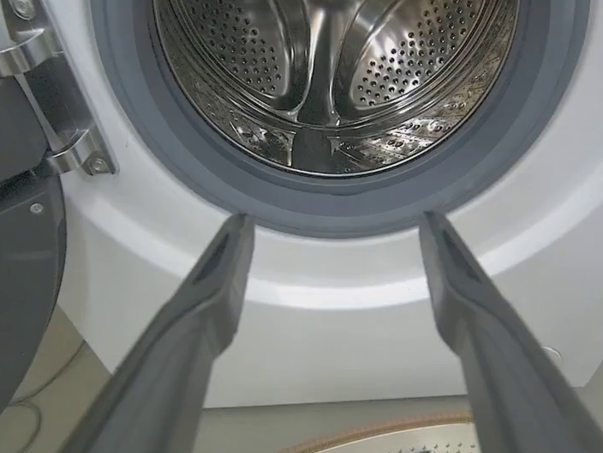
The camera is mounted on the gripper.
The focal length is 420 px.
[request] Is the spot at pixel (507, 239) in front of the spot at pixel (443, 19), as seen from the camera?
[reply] Yes.
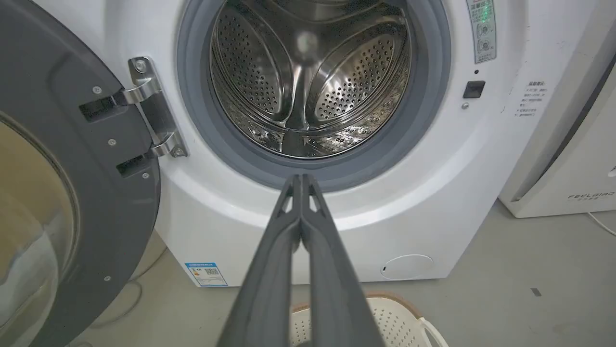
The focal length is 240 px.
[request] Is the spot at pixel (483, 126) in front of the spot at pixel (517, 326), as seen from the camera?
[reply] Yes.
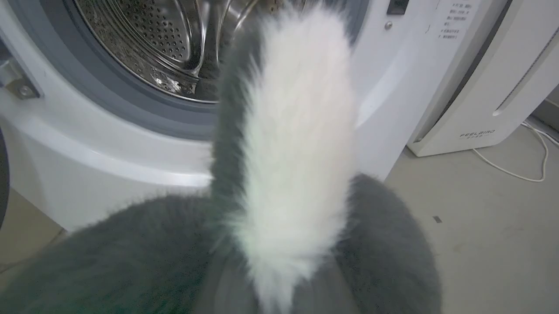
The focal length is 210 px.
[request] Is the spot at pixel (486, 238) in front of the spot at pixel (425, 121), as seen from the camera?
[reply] Yes.
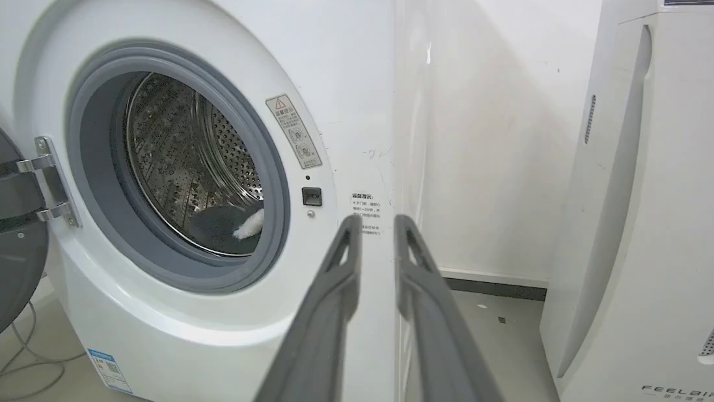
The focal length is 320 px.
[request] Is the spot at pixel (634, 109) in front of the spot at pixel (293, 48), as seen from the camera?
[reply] No.
